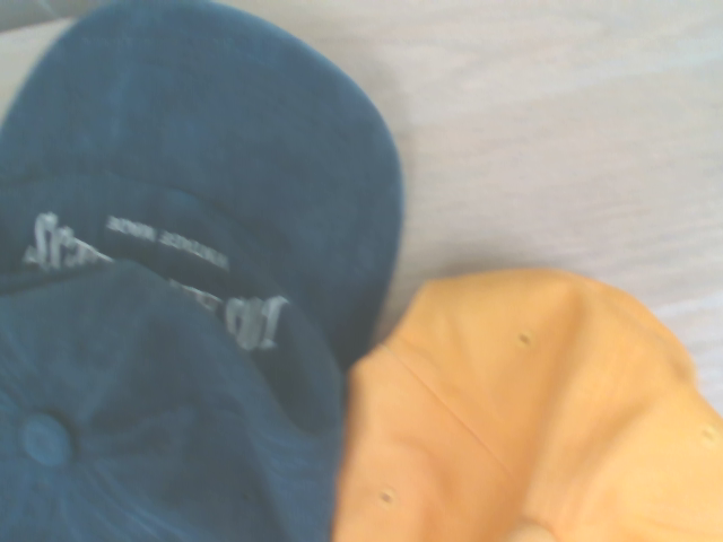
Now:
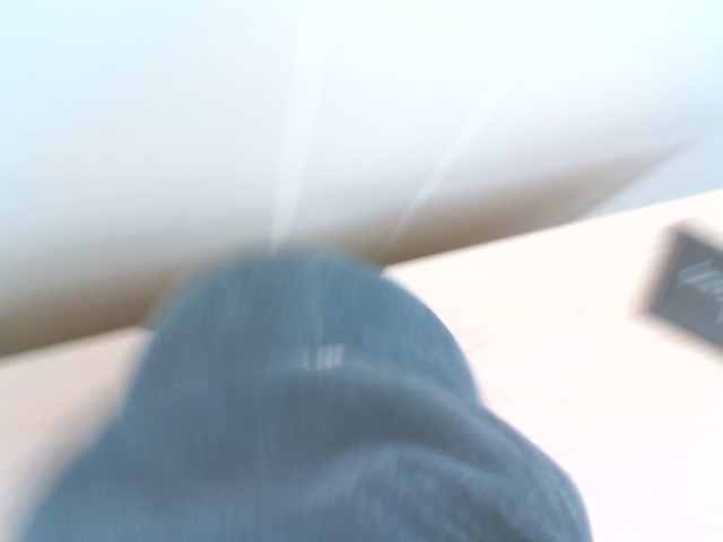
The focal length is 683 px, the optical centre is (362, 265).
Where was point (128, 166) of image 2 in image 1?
out of view
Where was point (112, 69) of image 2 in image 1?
out of view
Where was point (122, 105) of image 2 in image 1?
out of view
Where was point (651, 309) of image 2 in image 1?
out of view
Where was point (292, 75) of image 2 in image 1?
out of view
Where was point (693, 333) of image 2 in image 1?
out of view
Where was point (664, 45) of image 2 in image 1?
out of view
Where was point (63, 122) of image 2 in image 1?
out of view
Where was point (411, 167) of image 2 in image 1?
out of view
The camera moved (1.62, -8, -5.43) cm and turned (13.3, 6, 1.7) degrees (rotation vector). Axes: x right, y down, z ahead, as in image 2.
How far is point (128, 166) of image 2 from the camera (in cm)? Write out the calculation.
Same point in image 1: out of view, so can't triangulate
Estimated depth ≈ 37.9 cm
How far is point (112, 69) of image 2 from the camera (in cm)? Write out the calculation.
Same point in image 1: out of view, so can't triangulate
Estimated depth ≈ 32.8 cm
